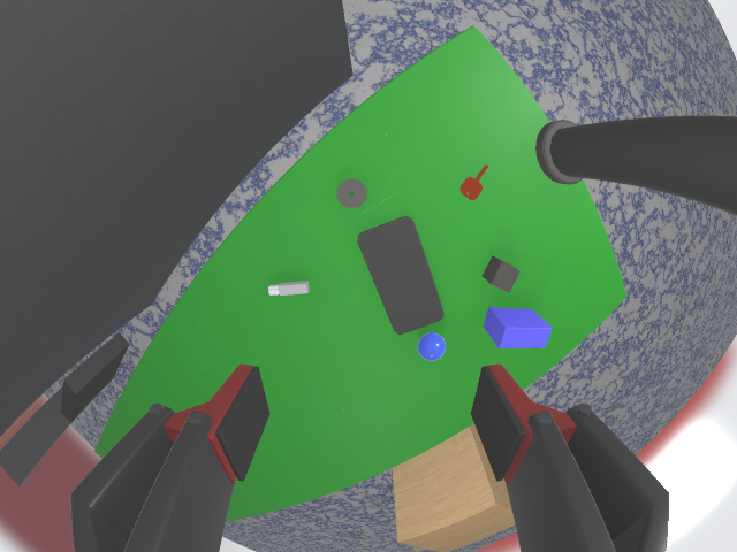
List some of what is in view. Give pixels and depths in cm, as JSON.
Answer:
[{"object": "phone", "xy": [401, 274], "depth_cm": 36.7}, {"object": "plug", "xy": [289, 289], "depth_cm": 36.8}, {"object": "cube", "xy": [500, 274], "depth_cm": 34.3}, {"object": "ball", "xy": [431, 346], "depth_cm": 37.1}, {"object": "box", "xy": [516, 328], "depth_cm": 33.5}, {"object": "gear", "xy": [351, 199], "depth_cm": 33.3}]

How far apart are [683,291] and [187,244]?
11.385ft

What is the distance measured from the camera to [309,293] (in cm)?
38.5

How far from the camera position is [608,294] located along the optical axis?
1.280 feet

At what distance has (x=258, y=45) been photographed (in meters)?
0.446

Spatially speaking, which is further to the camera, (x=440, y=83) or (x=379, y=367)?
(x=379, y=367)

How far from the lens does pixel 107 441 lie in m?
0.558

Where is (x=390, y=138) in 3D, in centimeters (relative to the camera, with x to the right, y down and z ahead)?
(2.7, -16.4, 32.0)

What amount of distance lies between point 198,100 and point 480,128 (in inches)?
21.77

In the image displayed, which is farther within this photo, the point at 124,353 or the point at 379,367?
the point at 124,353

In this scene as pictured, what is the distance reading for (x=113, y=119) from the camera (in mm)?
295

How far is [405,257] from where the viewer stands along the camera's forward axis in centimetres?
36.0

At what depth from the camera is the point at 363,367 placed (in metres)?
0.425

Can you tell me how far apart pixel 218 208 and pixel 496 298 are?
4.094 feet

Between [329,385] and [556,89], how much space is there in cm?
157.3

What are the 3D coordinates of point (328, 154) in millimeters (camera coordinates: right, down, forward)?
(-47, -145, 326)

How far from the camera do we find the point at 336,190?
1.116ft

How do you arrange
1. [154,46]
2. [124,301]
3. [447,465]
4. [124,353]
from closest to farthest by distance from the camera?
[154,46], [124,301], [447,465], [124,353]
